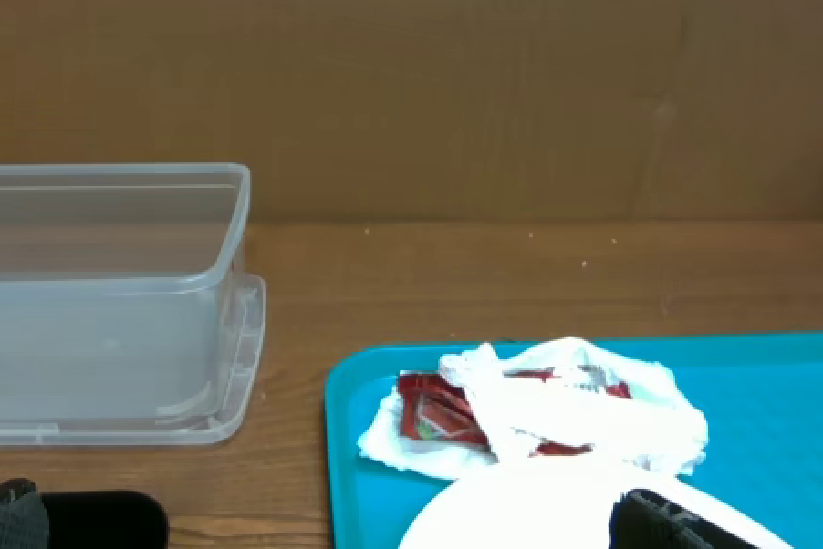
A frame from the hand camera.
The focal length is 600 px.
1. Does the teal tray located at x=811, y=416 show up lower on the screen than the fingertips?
no
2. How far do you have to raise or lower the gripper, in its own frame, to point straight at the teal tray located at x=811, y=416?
5.7 in down
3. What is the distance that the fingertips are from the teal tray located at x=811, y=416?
about 15.4 in
